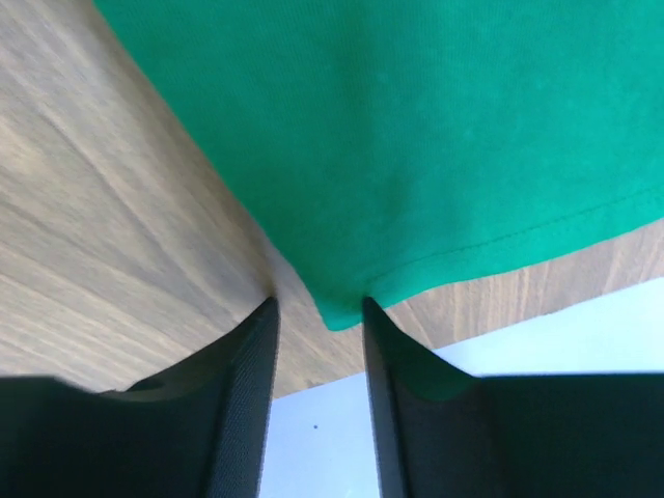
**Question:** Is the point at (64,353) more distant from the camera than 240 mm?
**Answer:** nope

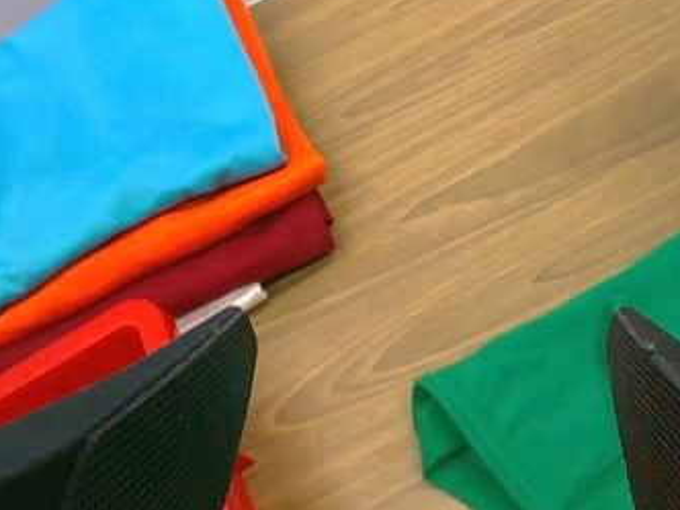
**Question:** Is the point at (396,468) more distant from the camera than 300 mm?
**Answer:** yep

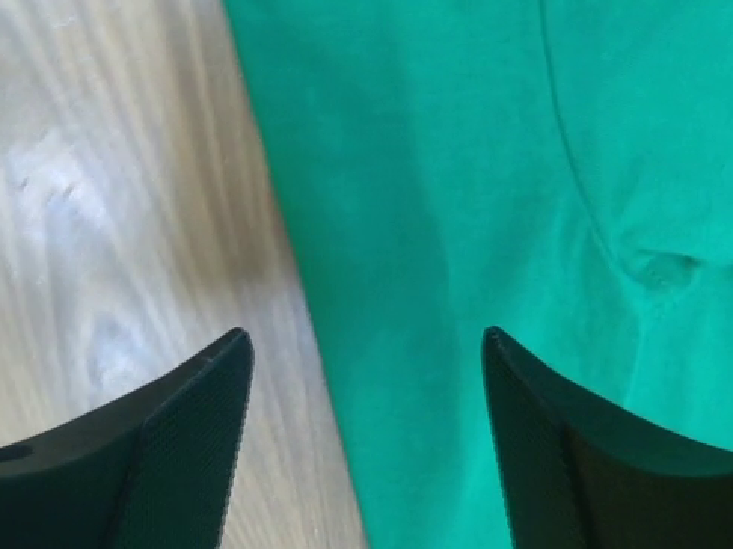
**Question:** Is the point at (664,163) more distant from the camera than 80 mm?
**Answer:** yep

